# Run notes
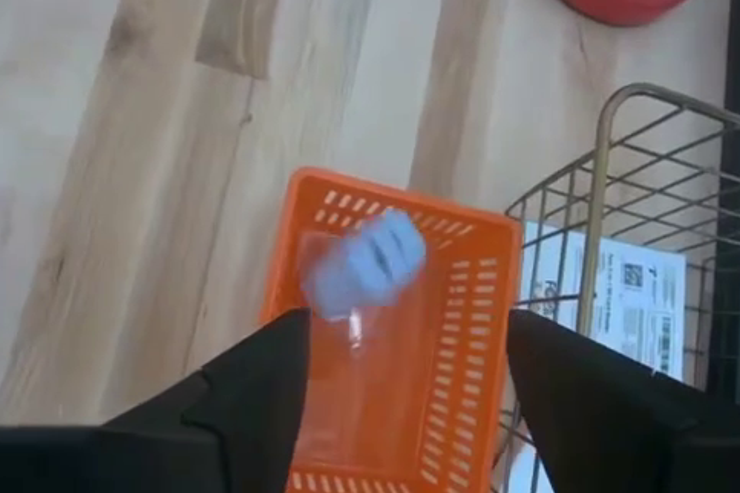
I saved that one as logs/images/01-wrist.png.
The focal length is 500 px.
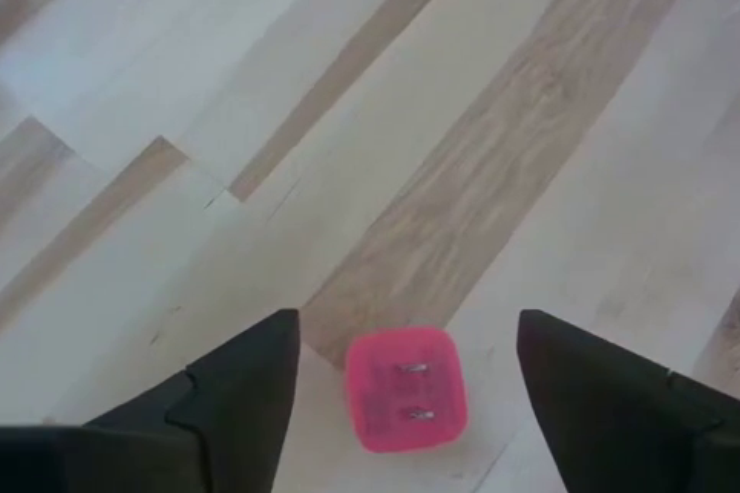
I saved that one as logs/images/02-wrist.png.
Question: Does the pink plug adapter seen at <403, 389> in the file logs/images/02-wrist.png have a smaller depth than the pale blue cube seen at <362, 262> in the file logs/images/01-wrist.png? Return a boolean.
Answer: true

